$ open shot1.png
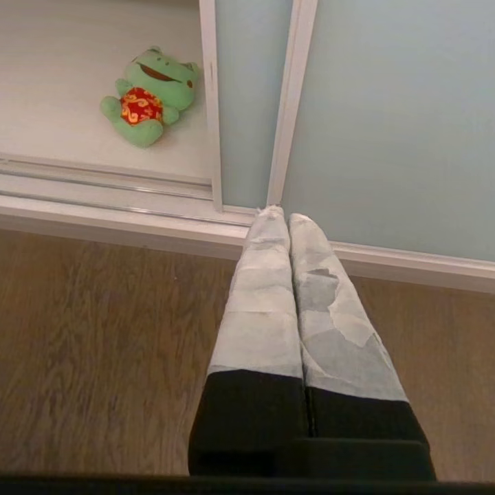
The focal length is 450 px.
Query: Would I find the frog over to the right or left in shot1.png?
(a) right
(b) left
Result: b
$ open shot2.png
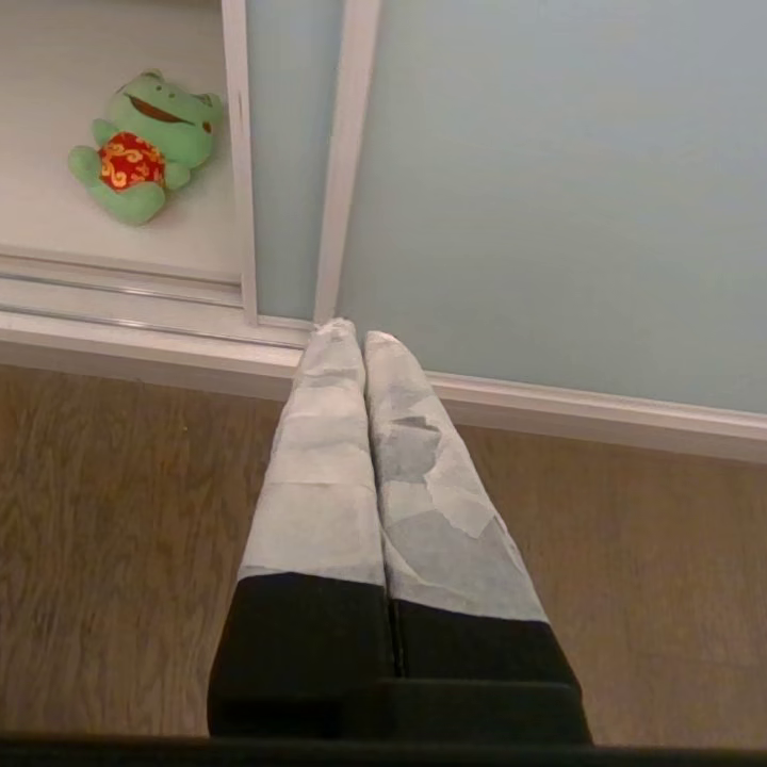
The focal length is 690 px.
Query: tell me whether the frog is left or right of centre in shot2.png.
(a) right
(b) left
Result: b
